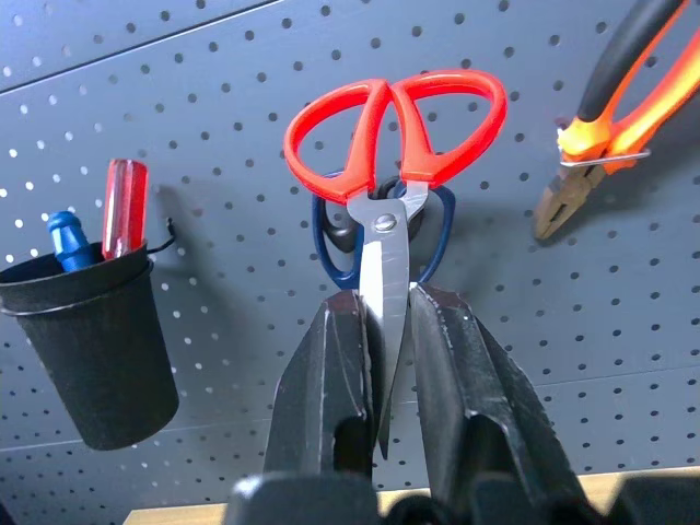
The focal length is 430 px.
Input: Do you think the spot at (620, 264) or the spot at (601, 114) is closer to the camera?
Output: The spot at (601, 114).
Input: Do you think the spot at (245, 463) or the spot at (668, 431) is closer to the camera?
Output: The spot at (668, 431).
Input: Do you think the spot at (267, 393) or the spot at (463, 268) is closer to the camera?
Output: The spot at (463, 268).
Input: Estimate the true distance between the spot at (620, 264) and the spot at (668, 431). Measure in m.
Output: 0.146 m.
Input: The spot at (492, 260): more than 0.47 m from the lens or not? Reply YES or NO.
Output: NO.
